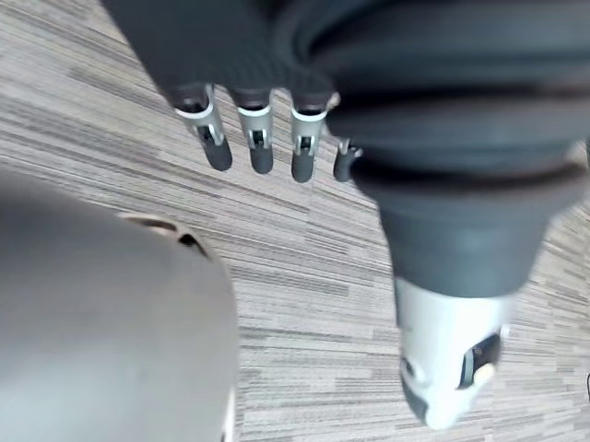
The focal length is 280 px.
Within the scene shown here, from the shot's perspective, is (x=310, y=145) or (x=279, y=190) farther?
(x=279, y=190)

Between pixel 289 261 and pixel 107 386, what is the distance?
1.662 feet

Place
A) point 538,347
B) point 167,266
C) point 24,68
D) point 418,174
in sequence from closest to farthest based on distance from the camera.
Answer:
1. point 418,174
2. point 167,266
3. point 24,68
4. point 538,347

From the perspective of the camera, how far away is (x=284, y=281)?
1.909 ft

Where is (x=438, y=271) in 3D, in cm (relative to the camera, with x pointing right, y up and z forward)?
(3.7, -1.2, 7.6)

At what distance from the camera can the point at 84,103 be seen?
1.480ft

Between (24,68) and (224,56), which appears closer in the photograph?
(224,56)

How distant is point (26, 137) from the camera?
1.357 ft

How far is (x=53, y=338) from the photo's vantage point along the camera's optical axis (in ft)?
0.264

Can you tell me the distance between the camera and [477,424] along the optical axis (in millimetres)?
741

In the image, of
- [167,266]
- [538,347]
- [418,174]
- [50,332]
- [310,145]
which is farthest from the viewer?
[538,347]

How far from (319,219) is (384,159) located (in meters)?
0.576

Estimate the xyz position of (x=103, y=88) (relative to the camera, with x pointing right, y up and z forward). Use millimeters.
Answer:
(-330, 234, 464)

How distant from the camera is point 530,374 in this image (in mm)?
847

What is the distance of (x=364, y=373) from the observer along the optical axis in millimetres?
635

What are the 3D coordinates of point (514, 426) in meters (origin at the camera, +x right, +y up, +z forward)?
(0.613, -0.570, 0.791)

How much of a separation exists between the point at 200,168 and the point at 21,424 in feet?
1.587

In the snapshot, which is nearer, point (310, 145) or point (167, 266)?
point (167, 266)

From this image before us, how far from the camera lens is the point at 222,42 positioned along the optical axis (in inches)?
2.25

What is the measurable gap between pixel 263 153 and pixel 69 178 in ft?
1.344

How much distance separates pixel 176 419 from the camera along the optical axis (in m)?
0.110

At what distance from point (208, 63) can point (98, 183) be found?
0.487 meters

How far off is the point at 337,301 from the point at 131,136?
51.8 cm
